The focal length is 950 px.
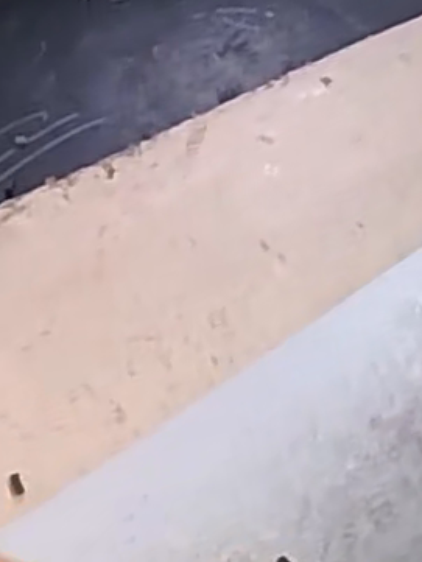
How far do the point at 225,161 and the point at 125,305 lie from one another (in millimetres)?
63

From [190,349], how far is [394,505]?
76mm

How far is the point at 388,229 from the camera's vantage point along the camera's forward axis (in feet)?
0.973

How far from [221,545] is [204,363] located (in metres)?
0.062

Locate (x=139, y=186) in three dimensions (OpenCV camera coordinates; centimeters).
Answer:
(-2.3, -3.1, 30.7)

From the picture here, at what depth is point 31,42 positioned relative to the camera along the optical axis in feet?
1.240

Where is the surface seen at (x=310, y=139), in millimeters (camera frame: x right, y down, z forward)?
(34, -48, 316)

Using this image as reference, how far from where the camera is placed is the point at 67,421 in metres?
0.264

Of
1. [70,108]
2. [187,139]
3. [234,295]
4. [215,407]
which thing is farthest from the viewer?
[70,108]

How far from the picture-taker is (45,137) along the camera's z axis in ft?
1.147

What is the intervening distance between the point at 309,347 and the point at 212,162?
85 mm

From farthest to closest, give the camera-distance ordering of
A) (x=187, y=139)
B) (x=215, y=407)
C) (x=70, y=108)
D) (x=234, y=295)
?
(x=70, y=108), (x=187, y=139), (x=234, y=295), (x=215, y=407)

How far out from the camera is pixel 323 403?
0.796ft

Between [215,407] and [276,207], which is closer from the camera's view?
[215,407]

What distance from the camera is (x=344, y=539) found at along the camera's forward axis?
0.737 feet

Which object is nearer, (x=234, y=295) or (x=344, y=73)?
(x=234, y=295)

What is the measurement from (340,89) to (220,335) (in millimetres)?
108

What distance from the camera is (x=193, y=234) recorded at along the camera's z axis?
0.294m

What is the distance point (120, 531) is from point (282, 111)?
0.524 ft

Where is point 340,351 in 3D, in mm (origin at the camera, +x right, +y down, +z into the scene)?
(34, 19, 251)

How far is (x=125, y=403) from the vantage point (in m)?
0.267

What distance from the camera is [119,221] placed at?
0.298 metres

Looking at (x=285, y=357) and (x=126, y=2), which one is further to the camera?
(x=126, y=2)
